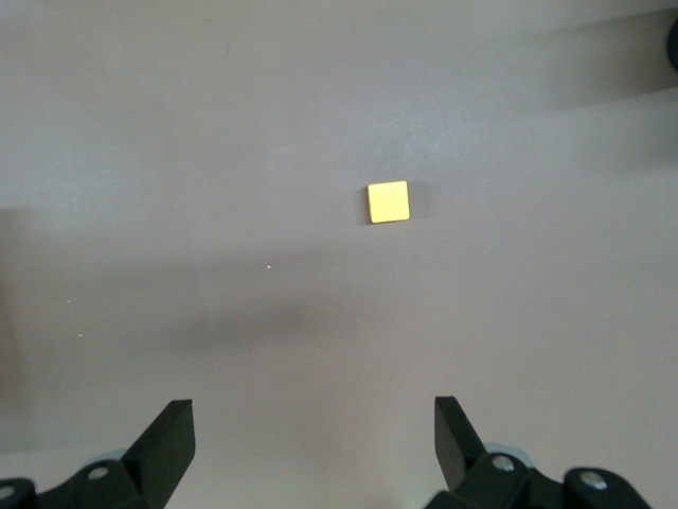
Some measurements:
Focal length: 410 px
Input: What is the direct line distance between the surface at (229, 456) and the surface at (235, 380)?
Output: around 131 millimeters
Input: Work out which of the surface at (573, 49) and the surface at (229, 456) is closer to the camera.
Output: the surface at (573, 49)
Input: Where along the depth axis is the surface at (109, 171), counting from the camera?
Output: around 579 millimeters
Input: i need the depth for the surface at (235, 380)
Output: around 624 millimeters
Input: For this image, determine the depth of the surface at (79, 197).
Output: around 587 millimeters
Input: Give me the depth of the surface at (89, 326).
Output: around 619 millimeters
